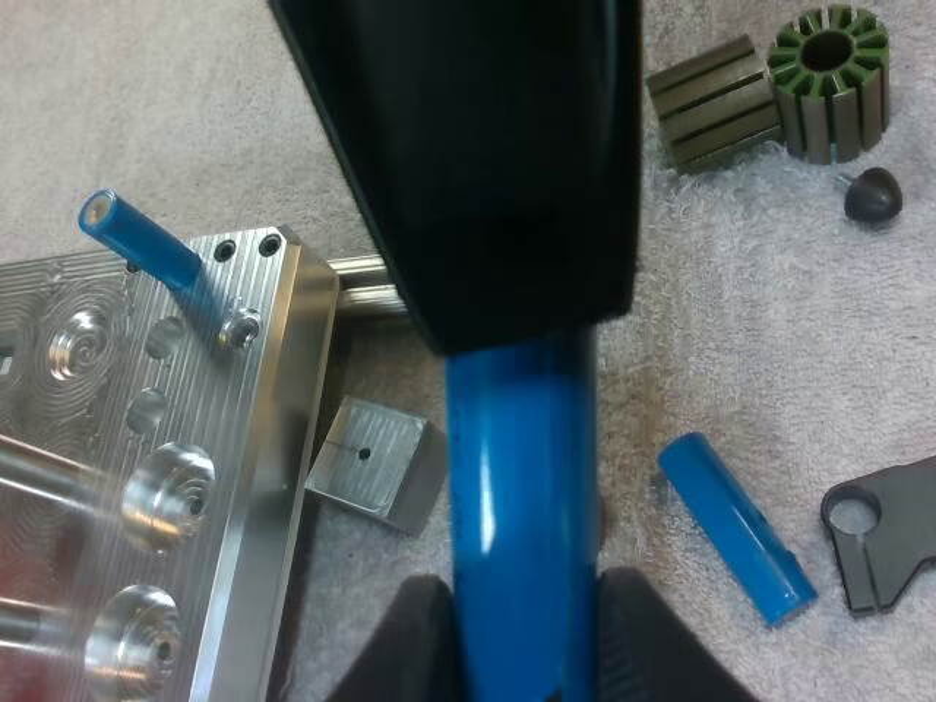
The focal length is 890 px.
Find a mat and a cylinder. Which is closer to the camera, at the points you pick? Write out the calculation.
Mat: at (677, 366), depth ≈ 32.7 cm
Cylinder: at (518, 483), depth ≈ 8.8 cm
Depths: 8.8 < 32.7
Answer: cylinder
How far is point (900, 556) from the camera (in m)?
0.263
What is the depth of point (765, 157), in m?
0.346
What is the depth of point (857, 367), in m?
0.303
